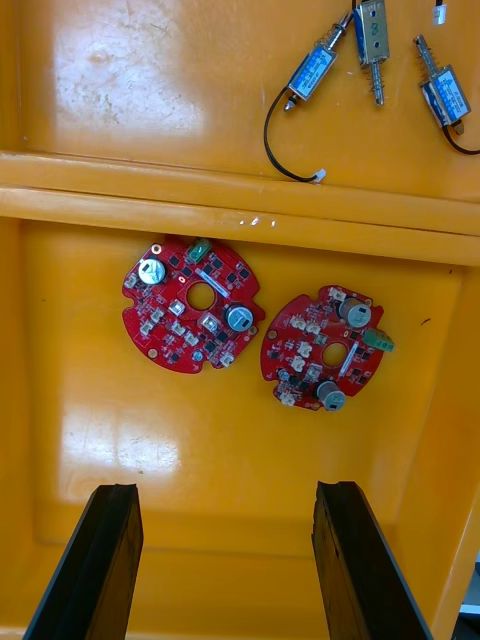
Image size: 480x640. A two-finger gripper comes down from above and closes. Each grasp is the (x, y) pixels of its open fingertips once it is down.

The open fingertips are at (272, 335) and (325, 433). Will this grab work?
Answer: No

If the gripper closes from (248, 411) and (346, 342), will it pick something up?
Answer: No

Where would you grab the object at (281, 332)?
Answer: [[242, 365], [354, 406]]

